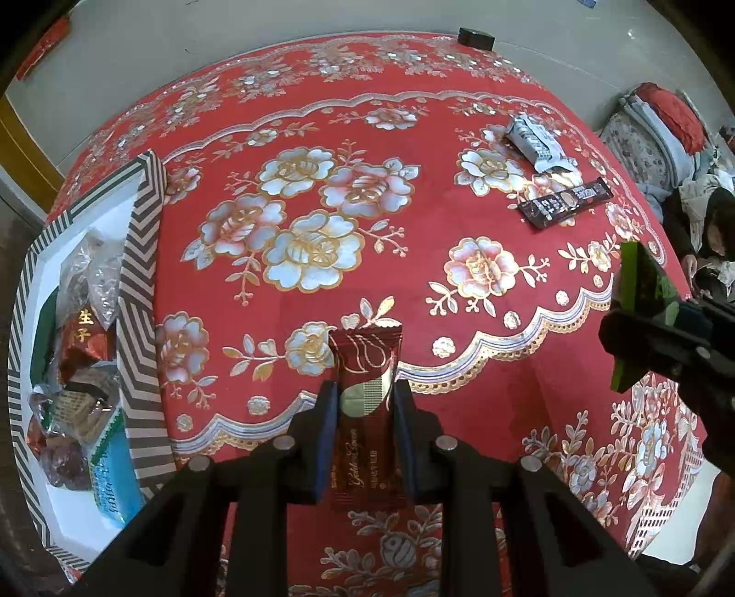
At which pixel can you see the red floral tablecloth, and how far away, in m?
(321, 138), 0.201 m

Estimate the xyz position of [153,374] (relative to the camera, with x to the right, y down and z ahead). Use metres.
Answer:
(-0.122, 0.034, 0.129)

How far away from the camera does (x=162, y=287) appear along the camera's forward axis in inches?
6.13

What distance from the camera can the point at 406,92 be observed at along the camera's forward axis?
23.2 cm

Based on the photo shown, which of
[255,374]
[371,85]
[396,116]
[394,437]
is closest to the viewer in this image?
[394,437]

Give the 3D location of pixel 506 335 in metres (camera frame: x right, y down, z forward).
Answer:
(0.084, 0.011, 0.150)

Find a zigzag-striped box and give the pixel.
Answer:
(140, 294)

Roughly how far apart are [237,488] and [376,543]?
0.10 m

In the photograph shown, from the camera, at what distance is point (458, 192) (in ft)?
0.60

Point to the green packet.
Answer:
(636, 299)

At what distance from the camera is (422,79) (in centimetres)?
24.8

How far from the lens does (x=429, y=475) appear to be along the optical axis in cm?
6.8

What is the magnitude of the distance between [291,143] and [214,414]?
0.687ft

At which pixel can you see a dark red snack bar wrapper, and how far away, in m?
[367, 367], 0.121 m

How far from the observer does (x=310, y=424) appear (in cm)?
9.0

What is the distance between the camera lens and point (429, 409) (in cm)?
13.7

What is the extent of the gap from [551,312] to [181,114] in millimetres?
445

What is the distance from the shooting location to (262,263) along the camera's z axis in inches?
6.36

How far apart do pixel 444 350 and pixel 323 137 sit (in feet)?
0.64

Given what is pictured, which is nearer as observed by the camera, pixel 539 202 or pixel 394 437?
pixel 394 437

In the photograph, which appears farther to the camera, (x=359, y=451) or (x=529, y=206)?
(x=529, y=206)
